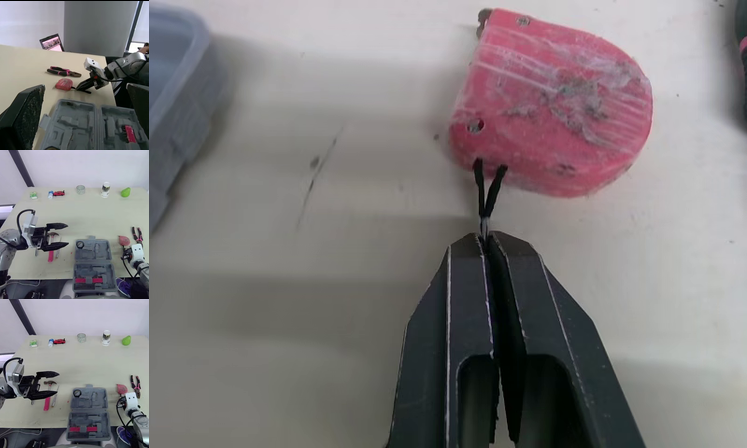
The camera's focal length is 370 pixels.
Can you tell how far the red tape measure near x=555, y=120 is from the camera in cm? Answer in JSON. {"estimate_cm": 10.3}
Can you tell how far the surface at x=308, y=73 is from the camera in cm? Answer in JSON. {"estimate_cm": 12.9}
Can you tell how far the surface at x=356, y=358 is from the camera in cm? Answer in JSON. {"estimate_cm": 8.9}
